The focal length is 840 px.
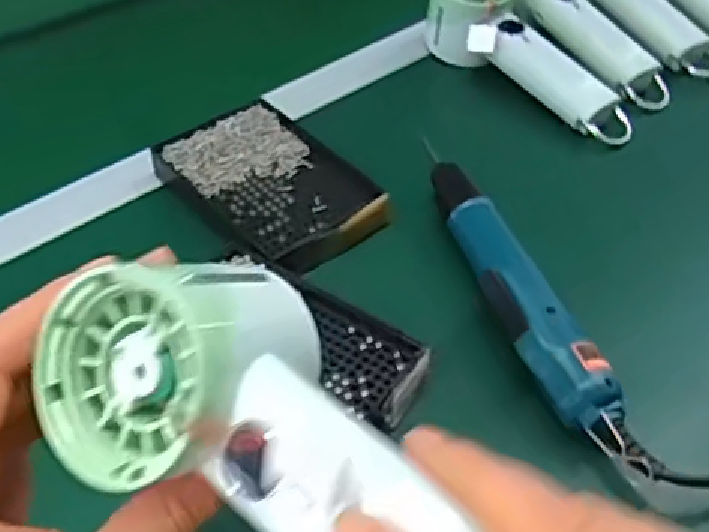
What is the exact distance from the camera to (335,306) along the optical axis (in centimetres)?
47.0

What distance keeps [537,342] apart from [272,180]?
0.705 feet

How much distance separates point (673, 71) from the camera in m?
0.64

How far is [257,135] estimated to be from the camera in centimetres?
57.2

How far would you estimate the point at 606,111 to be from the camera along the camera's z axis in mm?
588

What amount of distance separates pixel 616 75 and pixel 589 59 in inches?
1.12

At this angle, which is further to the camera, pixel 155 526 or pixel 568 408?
pixel 568 408

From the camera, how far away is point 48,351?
0.26 m

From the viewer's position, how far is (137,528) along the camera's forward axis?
261 millimetres

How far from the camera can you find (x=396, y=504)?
0.741 ft

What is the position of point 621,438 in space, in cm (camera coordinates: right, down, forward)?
(12.8, 8.3, 39.4)

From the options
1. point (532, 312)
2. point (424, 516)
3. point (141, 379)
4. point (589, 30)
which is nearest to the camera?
point (424, 516)

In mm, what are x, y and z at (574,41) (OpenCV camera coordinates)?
(176, -180, 654)

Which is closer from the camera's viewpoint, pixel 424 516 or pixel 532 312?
pixel 424 516

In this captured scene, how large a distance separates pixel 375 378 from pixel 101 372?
195mm

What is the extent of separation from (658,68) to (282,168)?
300 mm

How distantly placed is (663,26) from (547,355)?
0.38 metres

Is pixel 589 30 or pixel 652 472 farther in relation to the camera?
pixel 589 30

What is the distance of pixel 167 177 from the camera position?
0.56 m

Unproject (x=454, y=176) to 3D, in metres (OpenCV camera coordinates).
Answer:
(0.063, -0.057, 0.525)

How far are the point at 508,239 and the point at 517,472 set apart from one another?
0.28 m

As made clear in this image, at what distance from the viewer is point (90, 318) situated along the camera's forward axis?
0.26m

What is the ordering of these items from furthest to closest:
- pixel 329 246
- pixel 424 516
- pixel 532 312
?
1. pixel 329 246
2. pixel 532 312
3. pixel 424 516
